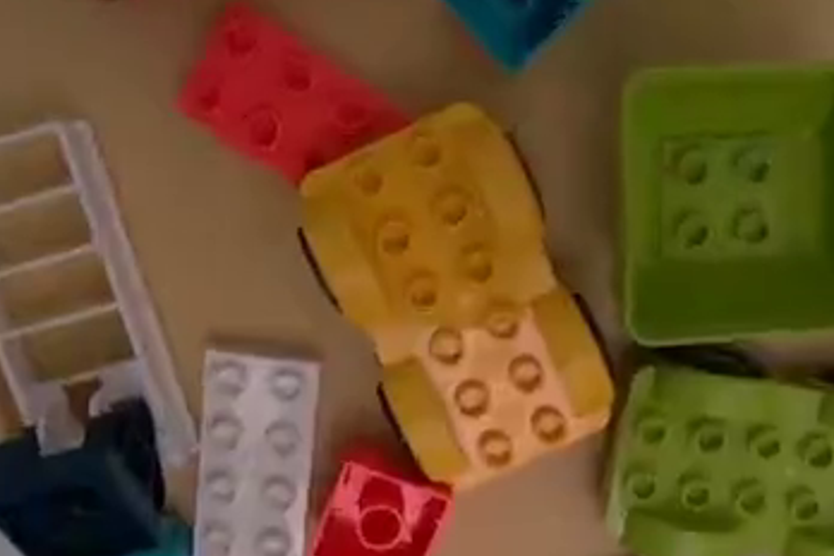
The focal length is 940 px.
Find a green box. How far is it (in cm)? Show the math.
Location: (751, 164)
Opposite edges: (756, 68), (756, 331)
Size in the image = 331 − 68 = 263 px
Physical size ≈ 6.4 cm
Distance = focal length × physical size ÷ size in the image = 940 × 6.4 ÷ 263 = 22.9 cm
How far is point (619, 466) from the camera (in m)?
0.263
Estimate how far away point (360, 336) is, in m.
0.268
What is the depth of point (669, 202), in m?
0.245
